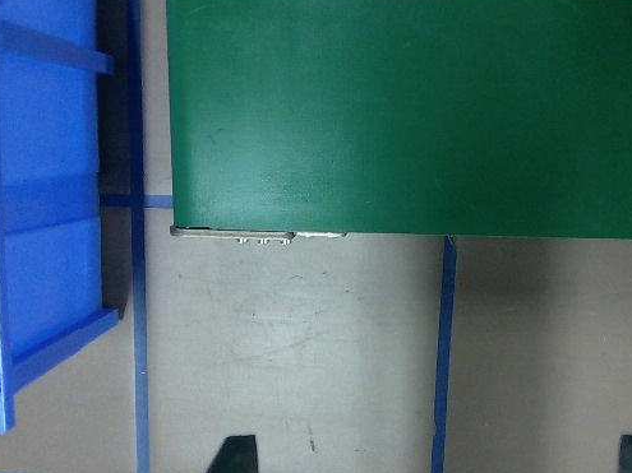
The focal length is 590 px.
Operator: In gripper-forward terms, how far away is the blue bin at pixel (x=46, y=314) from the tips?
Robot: 221 millimetres
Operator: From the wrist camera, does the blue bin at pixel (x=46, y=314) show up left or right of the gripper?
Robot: left
